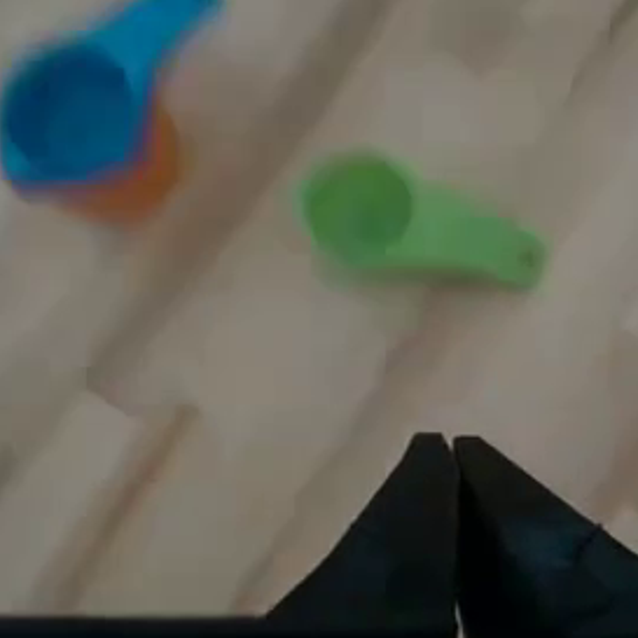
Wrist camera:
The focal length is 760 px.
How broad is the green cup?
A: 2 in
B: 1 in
A
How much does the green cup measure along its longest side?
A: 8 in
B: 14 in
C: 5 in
C
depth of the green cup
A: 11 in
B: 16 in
B
